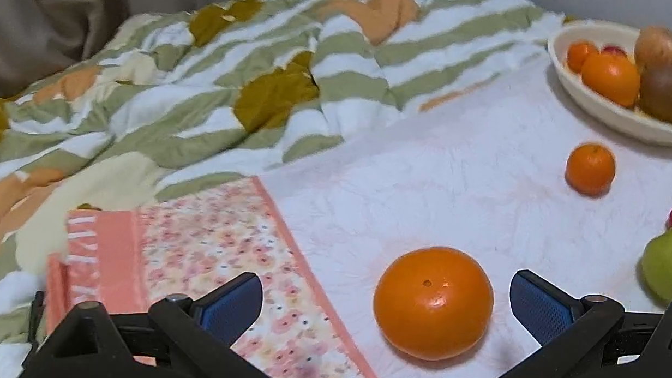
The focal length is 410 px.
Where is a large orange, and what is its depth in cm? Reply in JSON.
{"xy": [433, 303], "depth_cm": 18.0}
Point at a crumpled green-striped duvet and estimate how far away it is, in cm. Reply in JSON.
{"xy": [195, 77], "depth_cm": 76.6}
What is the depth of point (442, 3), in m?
0.929
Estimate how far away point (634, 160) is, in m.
0.296
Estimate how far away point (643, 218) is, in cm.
25.6
